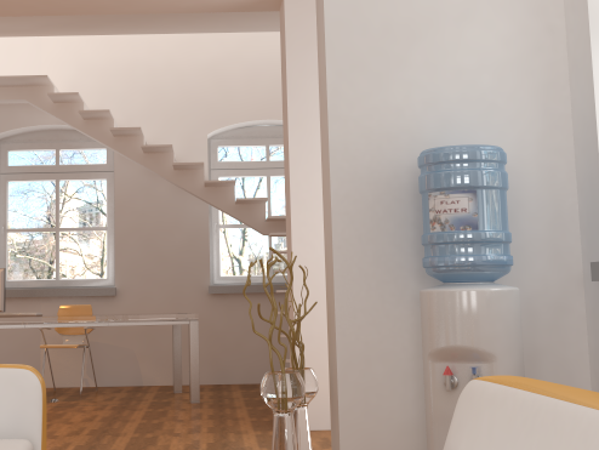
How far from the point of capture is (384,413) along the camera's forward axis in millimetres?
4878

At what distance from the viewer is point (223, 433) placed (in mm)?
7152

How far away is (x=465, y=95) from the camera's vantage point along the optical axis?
5.01 meters

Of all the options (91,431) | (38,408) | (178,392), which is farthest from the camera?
(178,392)

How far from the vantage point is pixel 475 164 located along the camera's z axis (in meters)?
4.55

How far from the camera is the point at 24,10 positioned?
301 inches

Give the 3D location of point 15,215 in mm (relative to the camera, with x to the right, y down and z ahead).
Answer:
(-3534, -113, 13175)

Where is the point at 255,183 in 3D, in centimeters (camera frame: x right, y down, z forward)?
(-55, -52, 1344)

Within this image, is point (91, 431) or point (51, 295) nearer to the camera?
point (91, 431)

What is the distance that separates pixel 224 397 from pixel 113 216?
2.75 meters

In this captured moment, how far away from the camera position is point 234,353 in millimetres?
11200

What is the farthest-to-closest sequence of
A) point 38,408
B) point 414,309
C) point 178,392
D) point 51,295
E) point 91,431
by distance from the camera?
point 51,295 → point 178,392 → point 91,431 → point 414,309 → point 38,408

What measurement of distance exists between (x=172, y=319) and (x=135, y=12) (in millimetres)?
2748

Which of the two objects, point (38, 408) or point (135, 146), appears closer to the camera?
point (38, 408)

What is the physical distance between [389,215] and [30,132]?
7.44 meters

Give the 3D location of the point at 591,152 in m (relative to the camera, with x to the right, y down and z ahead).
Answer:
(1.27, -0.32, 4.81)

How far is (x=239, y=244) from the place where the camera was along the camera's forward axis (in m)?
13.4

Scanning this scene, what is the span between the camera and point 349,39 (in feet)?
16.3

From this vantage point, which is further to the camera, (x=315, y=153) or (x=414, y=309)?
(x=315, y=153)

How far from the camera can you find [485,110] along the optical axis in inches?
197

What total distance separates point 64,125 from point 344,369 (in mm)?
7120

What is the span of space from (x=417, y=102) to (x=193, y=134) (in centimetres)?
655

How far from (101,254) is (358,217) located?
8.75m
